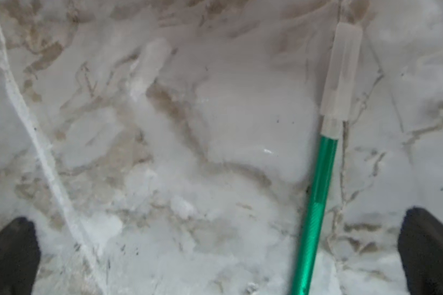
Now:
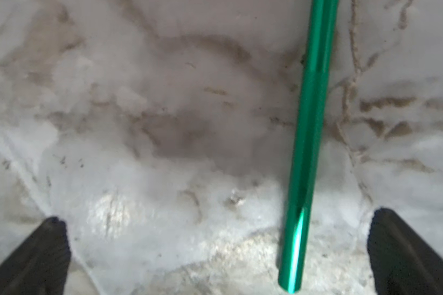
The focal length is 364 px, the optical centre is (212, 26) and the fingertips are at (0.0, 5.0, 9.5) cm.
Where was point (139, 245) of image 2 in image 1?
out of view
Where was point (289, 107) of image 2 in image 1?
[296, 223]
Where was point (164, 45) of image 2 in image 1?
[210, 168]
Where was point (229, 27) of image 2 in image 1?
[259, 160]
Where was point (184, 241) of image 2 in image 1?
out of view
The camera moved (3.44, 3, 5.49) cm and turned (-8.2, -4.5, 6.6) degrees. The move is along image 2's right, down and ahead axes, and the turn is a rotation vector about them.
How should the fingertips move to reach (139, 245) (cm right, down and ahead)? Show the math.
Same point in image 1: out of view, so can't triangulate
Depth ≈ 12.6 cm
Right of the camera ≈ -2.5 cm
Down from the camera ≈ 7.1 cm
Offset = (right, down, depth) − fingertips = (-2.5, 7.1, 12.6) − (0.0, 5.0, 9.5) = (-2.5, 2.1, 3.1) cm
Between the fingers? no
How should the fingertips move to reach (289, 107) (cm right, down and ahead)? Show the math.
Same point in image 1: (296, 223)
Lens distortion: small
With the camera's turn undone = (296, 223) rotated by (8.2, 4.5, -6.6) degrees = (339, 152)
Disparity in x = 339 − 289 = 50 px
Pixels from centre = 339 − 212 = 127 px
Depth = (focal length × move right − pixels from centre × move ahead) ÷ disparity = (364 × 3.44 − 127 × 5.49) ÷ 50 = (1252.16 − 697.23) ÷ 50 = 554.93 ÷ 50 = 11.1 cm
Right of the camera ≈ 2.4 cm
Down from the camera ≈ 2.3 cm
Offset = (right, down, depth) − fingertips = (2.4, 2.3, 11.1) − (0.0, 5.0, 9.5) = (2.4, -2.7, 1.6) cm
Between the fingers? no
